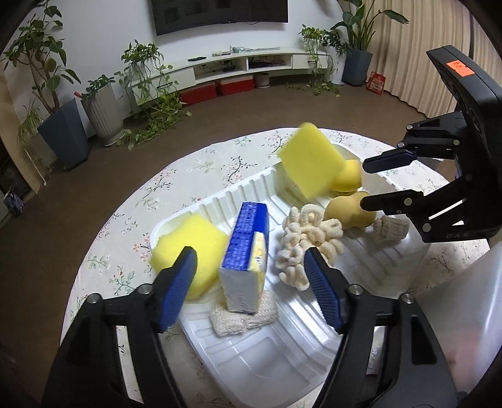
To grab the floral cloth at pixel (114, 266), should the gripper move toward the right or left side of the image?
left
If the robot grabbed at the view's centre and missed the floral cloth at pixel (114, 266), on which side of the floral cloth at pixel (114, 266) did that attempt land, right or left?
right
